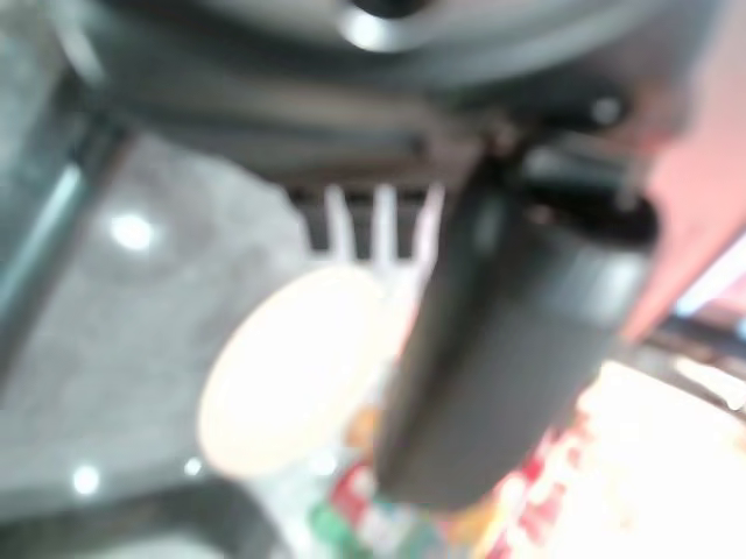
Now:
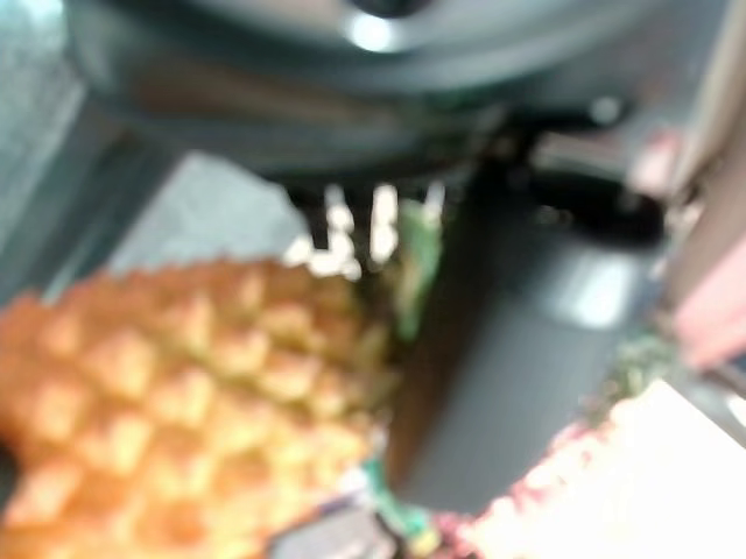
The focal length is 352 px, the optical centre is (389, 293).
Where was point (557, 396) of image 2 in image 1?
on the gripper
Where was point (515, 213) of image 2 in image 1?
on the gripper
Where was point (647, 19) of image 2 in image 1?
on the gripper
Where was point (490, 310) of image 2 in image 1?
on the gripper
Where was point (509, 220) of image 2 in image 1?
on the gripper
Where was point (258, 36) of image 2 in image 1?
on the gripper
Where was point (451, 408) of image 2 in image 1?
on the gripper
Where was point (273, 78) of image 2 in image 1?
on the gripper
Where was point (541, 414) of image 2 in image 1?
on the gripper
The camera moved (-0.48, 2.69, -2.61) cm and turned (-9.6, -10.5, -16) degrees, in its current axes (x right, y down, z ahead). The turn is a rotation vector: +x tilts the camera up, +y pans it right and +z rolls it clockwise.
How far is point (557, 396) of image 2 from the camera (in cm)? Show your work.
In image 1: it moves with the camera, so can't triangulate
Estimated depth: about 5.2 cm
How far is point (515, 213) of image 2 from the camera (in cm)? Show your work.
In image 1: it moves with the camera, so can't triangulate
Estimated depth: about 4.6 cm
